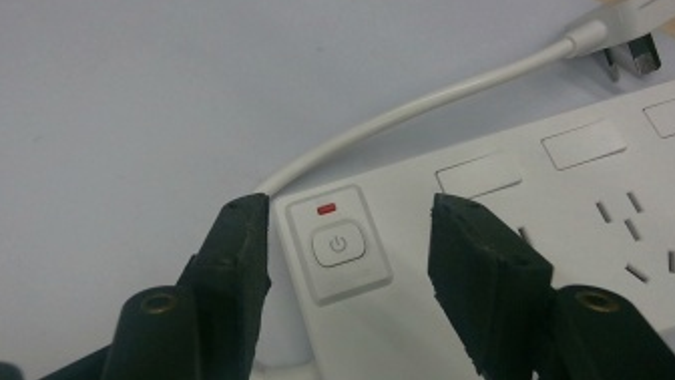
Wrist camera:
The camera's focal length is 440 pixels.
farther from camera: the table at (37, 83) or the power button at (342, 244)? table
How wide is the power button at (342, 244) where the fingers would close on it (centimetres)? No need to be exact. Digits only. 2
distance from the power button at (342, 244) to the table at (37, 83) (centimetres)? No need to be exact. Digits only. 18
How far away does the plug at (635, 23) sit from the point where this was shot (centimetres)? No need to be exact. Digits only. 17
